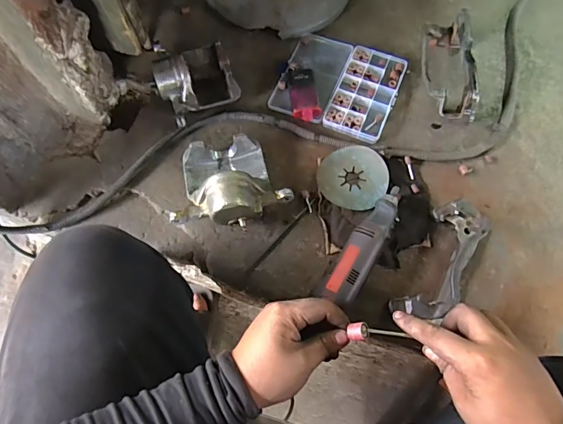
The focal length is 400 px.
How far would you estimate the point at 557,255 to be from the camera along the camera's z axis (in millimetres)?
597

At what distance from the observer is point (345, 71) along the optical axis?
0.706 m

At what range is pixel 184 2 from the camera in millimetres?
770

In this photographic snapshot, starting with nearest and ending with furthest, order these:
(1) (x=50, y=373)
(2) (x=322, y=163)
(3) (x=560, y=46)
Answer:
(1) (x=50, y=373), (2) (x=322, y=163), (3) (x=560, y=46)

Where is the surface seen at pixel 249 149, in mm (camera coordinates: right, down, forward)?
(-50, -97, 628)

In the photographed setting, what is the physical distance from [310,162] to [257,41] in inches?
10.39

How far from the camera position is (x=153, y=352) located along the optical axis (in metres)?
0.352

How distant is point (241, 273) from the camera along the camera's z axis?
59.1 centimetres

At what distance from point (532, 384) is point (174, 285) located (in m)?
0.324

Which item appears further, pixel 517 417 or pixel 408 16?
pixel 408 16

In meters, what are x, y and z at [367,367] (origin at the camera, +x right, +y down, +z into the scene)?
(0.161, 0.290, 0.754)

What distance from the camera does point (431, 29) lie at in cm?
69.7

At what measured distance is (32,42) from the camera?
0.514m

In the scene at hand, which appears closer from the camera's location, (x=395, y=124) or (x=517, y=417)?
(x=517, y=417)

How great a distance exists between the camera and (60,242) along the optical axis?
363mm

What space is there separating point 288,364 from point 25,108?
53.6cm

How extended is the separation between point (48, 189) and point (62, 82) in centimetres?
17.0

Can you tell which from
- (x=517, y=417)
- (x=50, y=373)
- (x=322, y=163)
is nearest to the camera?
(x=517, y=417)

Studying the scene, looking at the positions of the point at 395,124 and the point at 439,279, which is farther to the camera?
the point at 395,124

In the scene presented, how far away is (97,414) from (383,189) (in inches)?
18.40

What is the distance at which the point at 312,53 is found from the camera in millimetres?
724

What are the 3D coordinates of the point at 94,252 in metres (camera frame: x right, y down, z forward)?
(-0.167, 0.036, 0.361)

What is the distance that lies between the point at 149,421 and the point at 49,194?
1.561 feet
